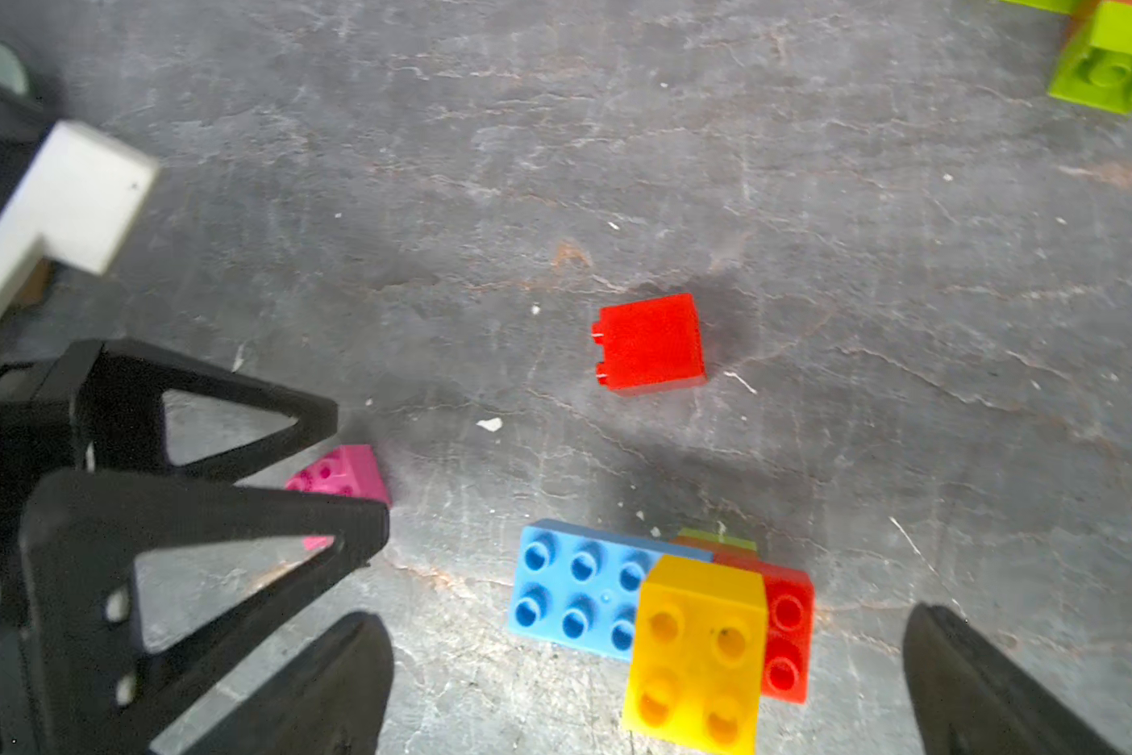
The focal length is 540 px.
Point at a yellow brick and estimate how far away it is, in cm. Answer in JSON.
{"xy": [691, 697], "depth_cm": 12.7}
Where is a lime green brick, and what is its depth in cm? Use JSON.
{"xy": [1126, 52], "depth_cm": 20.4}
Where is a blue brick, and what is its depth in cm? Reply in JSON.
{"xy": [584, 569], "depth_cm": 17.7}
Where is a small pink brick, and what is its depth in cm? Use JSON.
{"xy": [347, 475], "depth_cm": 23.9}
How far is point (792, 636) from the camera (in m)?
0.161
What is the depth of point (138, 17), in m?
0.343
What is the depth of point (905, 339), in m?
0.228
